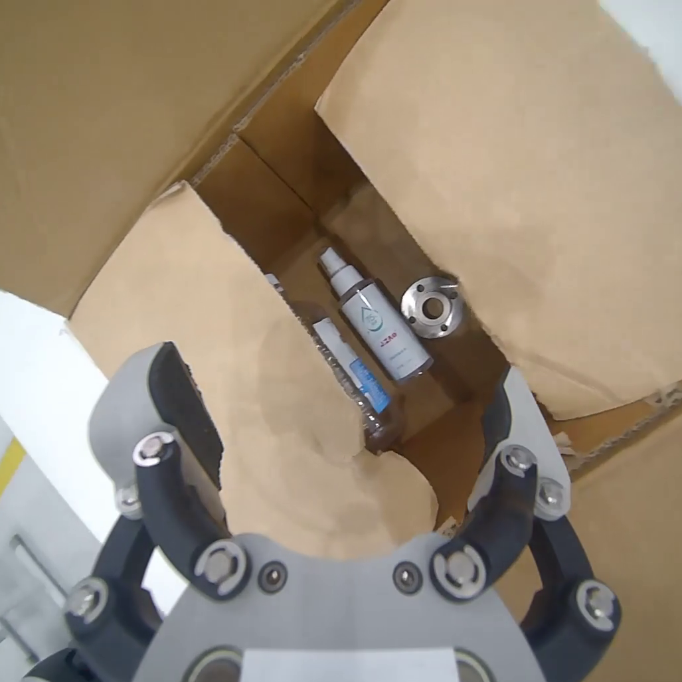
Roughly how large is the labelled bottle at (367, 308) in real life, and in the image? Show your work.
Physical span ≈ 12.9 cm
Edges: (324, 251), (417, 374)
Span in pixels = √((417 − 324)² + (374 − 251)²) = 154 px
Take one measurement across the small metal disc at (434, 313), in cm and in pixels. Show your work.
Physical span ≈ 5.3 cm
Edges: (422, 278), (442, 336)
Span in pixels = √((442 − 422)² + (336 − 278)²) = 61 px
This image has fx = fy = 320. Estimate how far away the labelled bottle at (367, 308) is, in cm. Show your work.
Depth = focal length × physical span ÷ span in pixels = 320 × 12.9 ÷ 154 = 26.8 cm
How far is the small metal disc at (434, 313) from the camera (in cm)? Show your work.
Depth = focal length × physical span ÷ span in pixels = 320 × 5.3 ÷ 61 = 27.8 cm
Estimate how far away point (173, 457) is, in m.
0.07
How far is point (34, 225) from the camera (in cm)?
15.2
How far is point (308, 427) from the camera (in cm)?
16.0
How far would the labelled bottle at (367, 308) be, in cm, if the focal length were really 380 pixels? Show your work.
Depth = focal length × physical span ÷ span in pixels = 380 × 12.9 ÷ 154 = 31.8 cm
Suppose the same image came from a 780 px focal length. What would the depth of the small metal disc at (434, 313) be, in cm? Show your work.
Depth = focal length × physical span ÷ span in pixels = 780 × 5.3 ÷ 61 = 67.8 cm
